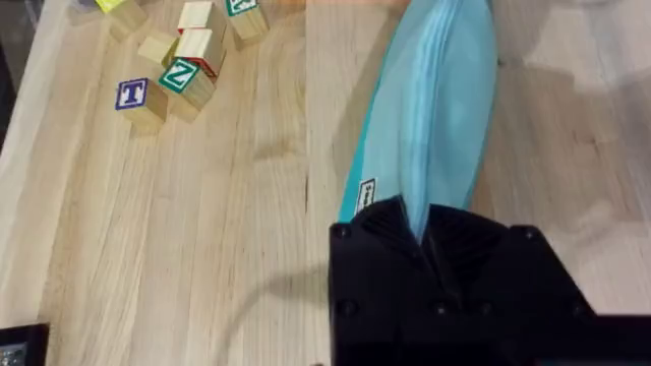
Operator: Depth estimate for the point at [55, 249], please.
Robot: Around 0.325 meters
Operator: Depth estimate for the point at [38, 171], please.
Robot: Around 0.357 meters
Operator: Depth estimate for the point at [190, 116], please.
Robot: Around 0.338 meters
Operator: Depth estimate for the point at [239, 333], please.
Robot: Around 0.269 meters
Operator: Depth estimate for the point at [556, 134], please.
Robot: Around 0.270 meters
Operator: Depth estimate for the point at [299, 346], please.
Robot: Around 0.258 meters
